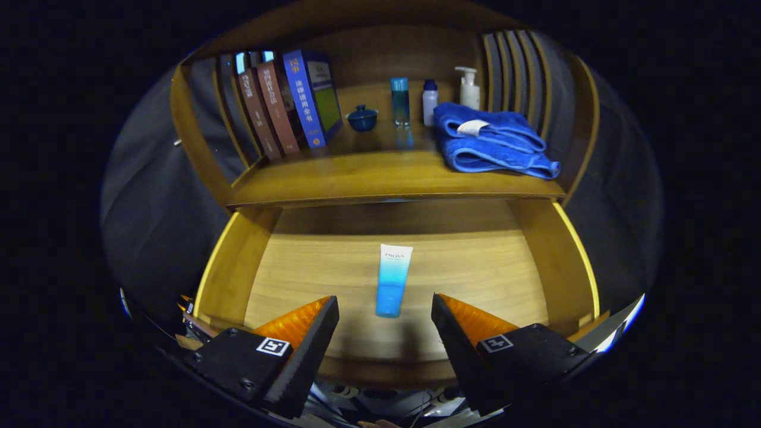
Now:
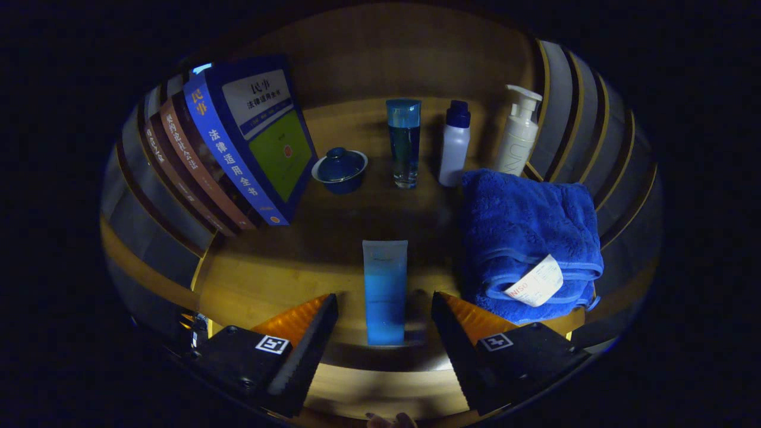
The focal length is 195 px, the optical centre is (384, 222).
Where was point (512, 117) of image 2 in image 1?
[462, 85]
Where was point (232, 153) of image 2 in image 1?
[306, 94]
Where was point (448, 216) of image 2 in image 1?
[429, 136]
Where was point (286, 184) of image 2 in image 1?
[328, 121]
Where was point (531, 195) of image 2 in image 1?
[468, 108]
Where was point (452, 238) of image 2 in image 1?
[431, 141]
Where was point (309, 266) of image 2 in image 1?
[340, 156]
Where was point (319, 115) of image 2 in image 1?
[346, 92]
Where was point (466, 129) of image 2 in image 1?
[435, 92]
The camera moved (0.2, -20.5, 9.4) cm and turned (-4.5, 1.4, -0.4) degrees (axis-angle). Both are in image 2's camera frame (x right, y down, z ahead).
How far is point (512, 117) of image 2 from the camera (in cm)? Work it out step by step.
Same point in image 1: (462, 85)
Lens distortion: too large to triangulate
Depth by eye ≈ 16.2 cm
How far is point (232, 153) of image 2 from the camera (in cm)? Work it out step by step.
Same point in image 1: (306, 94)
Lens distortion: too large to triangulate
Depth by eye ≈ 13.0 cm
